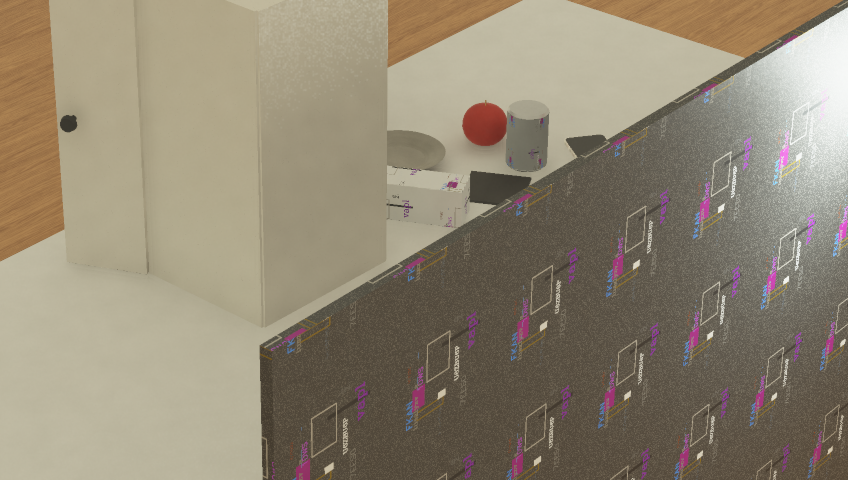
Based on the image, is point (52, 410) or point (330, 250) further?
point (330, 250)

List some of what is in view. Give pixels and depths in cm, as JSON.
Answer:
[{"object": "tile", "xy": [495, 187], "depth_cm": 410.3}]

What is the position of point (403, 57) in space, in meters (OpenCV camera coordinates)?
(-0.053, -0.468, 6.034)

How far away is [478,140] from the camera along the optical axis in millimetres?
4219

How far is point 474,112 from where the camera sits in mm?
4215

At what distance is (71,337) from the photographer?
3.658m

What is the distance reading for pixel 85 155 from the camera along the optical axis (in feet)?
12.301

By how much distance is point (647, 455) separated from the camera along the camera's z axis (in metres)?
3.646

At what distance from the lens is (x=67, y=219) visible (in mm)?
3818

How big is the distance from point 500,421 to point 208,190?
0.678 m

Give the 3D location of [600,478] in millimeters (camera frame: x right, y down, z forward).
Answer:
(266, 359, 3546)

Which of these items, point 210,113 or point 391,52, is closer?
point 210,113

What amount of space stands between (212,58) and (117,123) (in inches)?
10.06

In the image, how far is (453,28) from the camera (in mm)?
6197

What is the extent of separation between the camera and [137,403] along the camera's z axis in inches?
137.71

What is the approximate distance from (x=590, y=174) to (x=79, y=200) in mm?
964

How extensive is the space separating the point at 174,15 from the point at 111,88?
195 mm

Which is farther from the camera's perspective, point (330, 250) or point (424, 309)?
point (330, 250)
